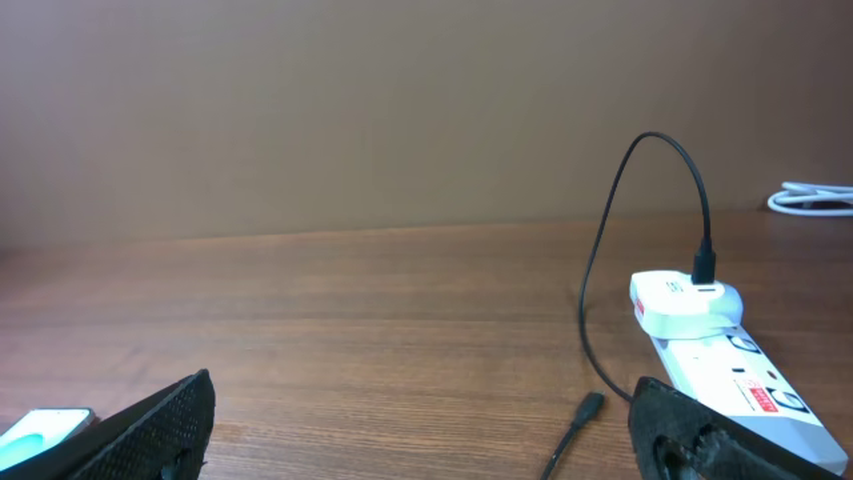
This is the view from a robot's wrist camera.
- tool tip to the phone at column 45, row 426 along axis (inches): 7
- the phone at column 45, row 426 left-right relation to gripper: left
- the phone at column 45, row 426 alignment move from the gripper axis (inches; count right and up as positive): -12, -9
